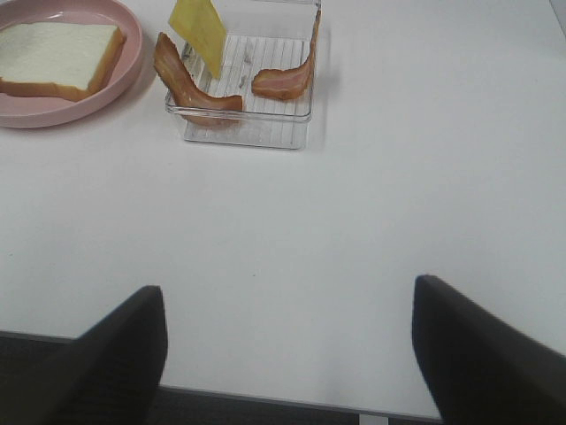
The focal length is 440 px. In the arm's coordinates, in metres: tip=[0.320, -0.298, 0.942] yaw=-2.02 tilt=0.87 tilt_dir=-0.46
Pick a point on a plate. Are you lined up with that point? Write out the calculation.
Plate: pixel (20, 112)
Where the gripper would land if lowered straight down: (273, 390)
Offset right in the picture ≈ -0.250 m
Offset up in the picture ≈ 0.257 m
Picture right, in the arm's axes = (cos(yaw), sin(yaw)) = (cos(-2.02), sin(-2.02)) = (-0.434, -0.901)
Picture up, in the arm's axes = (-sin(yaw), cos(yaw)) = (0.901, -0.434)
Move = offset right × picture right + offset up × picture up = -0.250 × (-0.434, -0.901) + 0.257 × (0.901, -0.434) = (0.340, 0.114) m
Target = tip + move = (0.320, -0.298) + (0.340, 0.114) = (0.660, -0.184) m
Length of the move = √(0.340² + 0.114²) = 0.359 m
Lined up (within 0.02 m)? 0.359 ≥ 0.02, so no
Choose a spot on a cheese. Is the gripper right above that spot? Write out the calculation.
Cheese: pixel (195, 21)
Where the gripper would land if lowered straight down: (273, 390)
Offset right in the picture ≈ -0.079 m
Offset up in the picture ≈ 0.343 m
Picture right, in the arm's axes = (cos(yaw), sin(yaw)) = (cos(-2.02), sin(-2.02)) = (-0.434, -0.901)
Picture up, in the arm's axes = (-sin(yaw), cos(yaw)) = (0.901, -0.434)
Move = offset right × picture right + offset up × picture up = -0.079 × (-0.434, -0.901) + 0.343 × (0.901, -0.434) = (0.343, -0.078) m
Target = tip + move = (0.320, -0.298) + (0.343, -0.078) = (0.663, -0.376) m
Length of the move = √(0.343² + (-0.078)²) = 0.352 m
Lined up (within 0.02 m)? 0.352 ≥ 0.02, so no
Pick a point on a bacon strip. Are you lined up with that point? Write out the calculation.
Bacon strip: pixel (279, 84)
Where the gripper would land if lowered straight down: (273, 390)
Offset right in the picture ≈ 0.007 m
Offset up in the picture ≈ 0.291 m
Picture right, in the arm's axes = (cos(yaw), sin(yaw)) = (cos(-2.02), sin(-2.02)) = (-0.434, -0.901)
Picture up, in the arm's axes = (-sin(yaw), cos(yaw)) = (0.901, -0.434)
Move = offset right × picture right + offset up × picture up = 0.007 × (-0.434, -0.901) + 0.291 × (0.901, -0.434) = (0.259, -0.133) m
Target = tip + move = (0.320, -0.298) + (0.259, -0.133) = (0.579, -0.431) m
Length of the move = √(0.259² + (-0.133)²) = 0.291 m
Lined up (within 0.02 m)? 0.291 ≥ 0.02, so no
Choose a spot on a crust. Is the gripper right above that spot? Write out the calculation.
Crust: pixel (14, 88)
Where the gripper would land if lowered straight down: (273, 390)
Offset right in the picture ≈ -0.260 m
Offset up in the picture ≈ 0.282 m
Picture right, in the arm's axes = (cos(yaw), sin(yaw)) = (cos(-2.02), sin(-2.02)) = (-0.434, -0.901)
Picture up, in the arm's axes = (-sin(yaw), cos(yaw)) = (0.901, -0.434)
Move = offset right × picture right + offset up × picture up = -0.260 × (-0.434, -0.901) + 0.282 × (0.901, -0.434) = (0.367, 0.112) m
Target = tip + move = (0.320, -0.298) + (0.367, 0.112) = (0.687, -0.186) m
Length of the move = √(0.367² + 0.112²) = 0.384 m
Lined up (within 0.02 m)? 0.384 ≥ 0.02, so no
